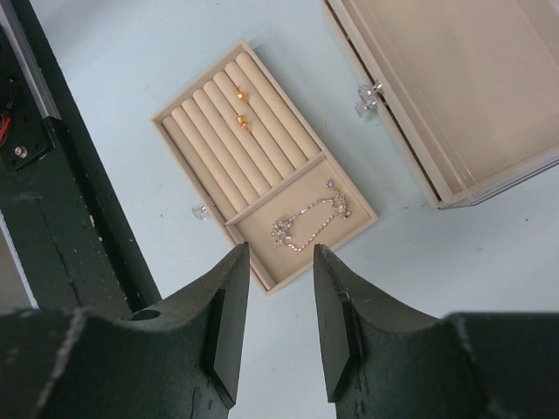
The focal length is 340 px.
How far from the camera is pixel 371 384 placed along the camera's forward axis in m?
0.06

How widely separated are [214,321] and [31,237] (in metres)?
0.47

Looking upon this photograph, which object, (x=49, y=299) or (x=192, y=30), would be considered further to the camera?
(x=49, y=299)

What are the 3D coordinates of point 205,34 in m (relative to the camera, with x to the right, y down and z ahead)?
(-0.089, -0.202, 0.387)

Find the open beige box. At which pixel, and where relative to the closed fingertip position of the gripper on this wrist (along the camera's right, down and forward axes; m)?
(454,96), offset (0.147, -0.115, 0.138)

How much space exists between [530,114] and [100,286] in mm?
471

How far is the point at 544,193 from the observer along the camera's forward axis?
307mm

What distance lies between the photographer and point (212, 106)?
367 mm

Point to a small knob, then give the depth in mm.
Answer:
(369, 93), 293 mm

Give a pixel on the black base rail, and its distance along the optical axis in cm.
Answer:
(35,175), 43.0 cm

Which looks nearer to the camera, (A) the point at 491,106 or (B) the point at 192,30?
(A) the point at 491,106

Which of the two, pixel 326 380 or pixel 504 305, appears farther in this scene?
pixel 504 305

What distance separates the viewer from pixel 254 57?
0.35m

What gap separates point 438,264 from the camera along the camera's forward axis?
32.6cm

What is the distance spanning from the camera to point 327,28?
1.167 feet

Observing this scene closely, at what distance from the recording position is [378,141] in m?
0.34

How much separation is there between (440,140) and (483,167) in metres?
0.04

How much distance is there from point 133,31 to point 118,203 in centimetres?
20.9

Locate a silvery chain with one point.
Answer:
(310, 216)

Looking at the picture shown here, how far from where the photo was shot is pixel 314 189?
35.0cm

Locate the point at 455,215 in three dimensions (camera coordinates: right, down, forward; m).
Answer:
(0.164, 0.003, 0.323)
